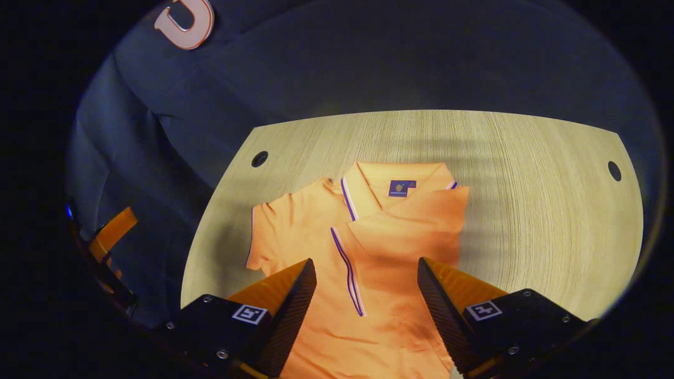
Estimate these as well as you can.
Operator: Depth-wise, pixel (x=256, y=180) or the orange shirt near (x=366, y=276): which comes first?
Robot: The orange shirt near (x=366, y=276)
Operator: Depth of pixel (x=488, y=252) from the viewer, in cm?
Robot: About 19.9 centimeters
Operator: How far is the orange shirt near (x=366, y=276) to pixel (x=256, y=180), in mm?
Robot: About 350 millimeters
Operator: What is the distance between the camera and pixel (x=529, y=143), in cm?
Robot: About 23.5 centimeters
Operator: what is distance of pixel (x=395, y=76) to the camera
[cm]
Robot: About 30.2 centimeters
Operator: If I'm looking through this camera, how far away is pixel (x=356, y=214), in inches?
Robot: About 11.9 inches
